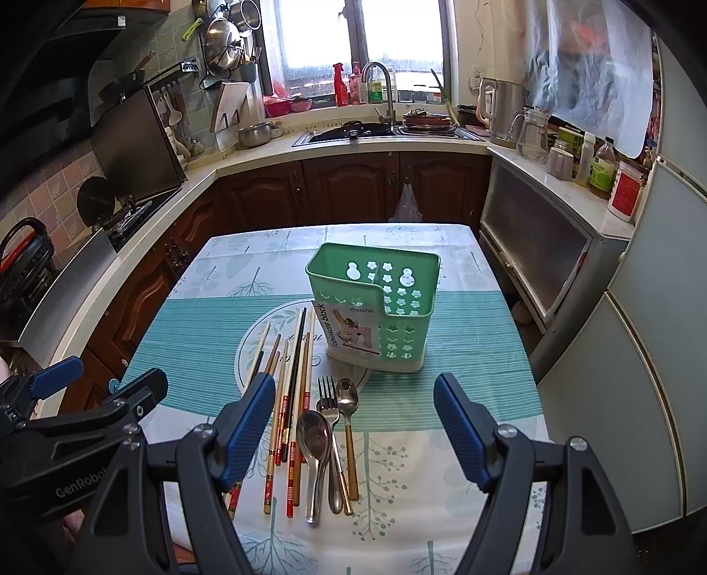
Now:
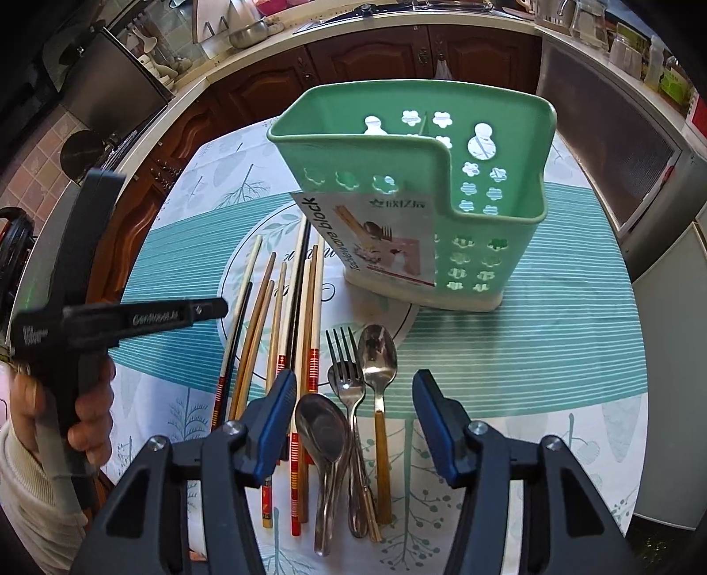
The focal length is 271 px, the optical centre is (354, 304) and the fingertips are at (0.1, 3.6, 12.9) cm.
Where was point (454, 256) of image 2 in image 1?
[388, 336]
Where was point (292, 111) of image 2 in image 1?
[315, 256]
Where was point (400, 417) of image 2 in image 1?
[360, 431]
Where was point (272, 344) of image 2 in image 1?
[278, 390]
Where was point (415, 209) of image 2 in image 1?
[369, 313]
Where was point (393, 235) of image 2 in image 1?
[359, 325]
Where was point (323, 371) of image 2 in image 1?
[312, 404]
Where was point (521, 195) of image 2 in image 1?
[430, 303]
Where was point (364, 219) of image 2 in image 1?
[346, 317]
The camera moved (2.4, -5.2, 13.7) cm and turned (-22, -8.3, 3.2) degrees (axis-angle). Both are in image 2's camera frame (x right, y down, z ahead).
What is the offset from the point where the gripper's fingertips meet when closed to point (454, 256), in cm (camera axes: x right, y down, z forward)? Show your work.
In image 1: (388, 336)
Lens distortion: too large to triangulate
Estimated depth ~ 13.6 cm
Right of the camera ~ 5.3 cm
Down from the camera ~ -2.6 cm
From the fingertips = (right, down, depth) - fingertips = (5.3, -2.6, 13.6) - (0.1, 3.6, 12.9) = (5.2, -6.2, 0.7) cm
Between the fingers? no
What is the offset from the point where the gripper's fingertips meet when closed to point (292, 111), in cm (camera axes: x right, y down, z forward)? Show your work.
In image 1: (315, 256)
Lens distortion: too large to triangulate
Estimated depth ~ 11.2 cm
Right of the camera ~ -3.3 cm
Down from the camera ~ -10.1 cm
From the fingertips = (right, down, depth) - fingertips = (-3.3, -10.1, 11.2) - (0.1, 3.6, 12.9) = (-3.4, -13.7, -1.7) cm
Between the fingers? no
